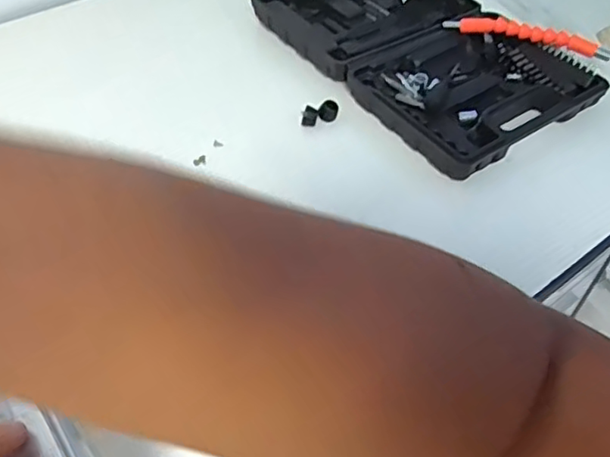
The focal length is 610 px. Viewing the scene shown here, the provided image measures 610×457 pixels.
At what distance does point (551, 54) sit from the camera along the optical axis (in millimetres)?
625

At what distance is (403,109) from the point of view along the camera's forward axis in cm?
57.2

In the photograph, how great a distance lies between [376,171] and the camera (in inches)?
22.90

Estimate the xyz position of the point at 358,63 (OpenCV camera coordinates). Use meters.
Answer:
(0.055, -0.165, 0.607)

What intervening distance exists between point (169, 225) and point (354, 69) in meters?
0.516

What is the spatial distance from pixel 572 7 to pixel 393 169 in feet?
2.207

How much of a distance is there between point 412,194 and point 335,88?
0.144 meters

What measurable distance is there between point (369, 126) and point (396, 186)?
0.066 meters

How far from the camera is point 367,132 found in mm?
591

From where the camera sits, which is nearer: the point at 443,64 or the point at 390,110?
the point at 390,110

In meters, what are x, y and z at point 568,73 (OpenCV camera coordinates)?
(0.274, -0.160, 0.611)

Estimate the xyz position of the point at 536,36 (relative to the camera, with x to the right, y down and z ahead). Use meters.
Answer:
(0.244, -0.201, 0.621)

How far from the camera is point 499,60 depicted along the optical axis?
0.642 meters

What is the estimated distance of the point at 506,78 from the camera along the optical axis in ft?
2.085

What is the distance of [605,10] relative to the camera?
0.970m

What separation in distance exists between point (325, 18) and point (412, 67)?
0.136 meters

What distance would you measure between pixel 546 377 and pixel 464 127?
401mm

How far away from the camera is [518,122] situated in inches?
24.85

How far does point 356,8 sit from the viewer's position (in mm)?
696
